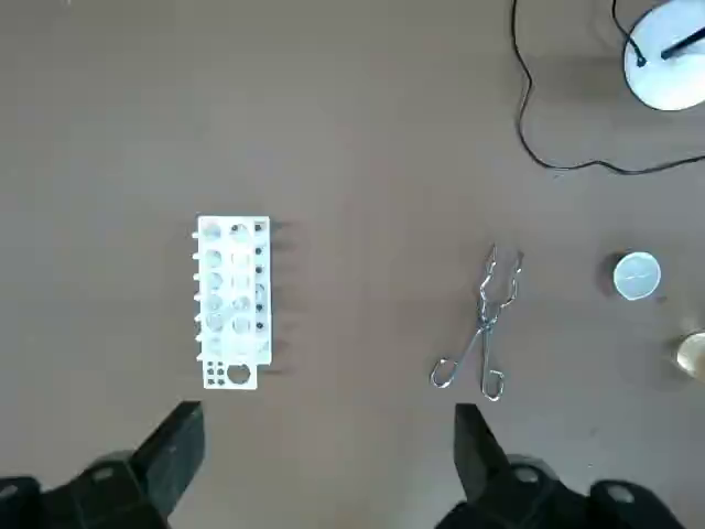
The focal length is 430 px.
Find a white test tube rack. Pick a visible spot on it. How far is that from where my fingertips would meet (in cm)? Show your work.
Where the fingertips would meet: pixel (331, 409), depth: about 15.6 cm
White test tube rack: pixel (231, 302), depth: about 54.0 cm
Ahead = object depth - fingertip depth = 54.0 - 15.6 = 38.4 cm
Right of the fingertips: about -14.6 cm
Down from the fingertips: about -1.0 cm
Total distance = sqrt(ahead^2 + right^2 + down^2) = sqrt(38.4^2 + (-14.6)^2 + (-1.0)^2) = 41.1 cm
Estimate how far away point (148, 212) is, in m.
0.62
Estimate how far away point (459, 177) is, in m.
0.60
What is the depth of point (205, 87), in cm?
59.2
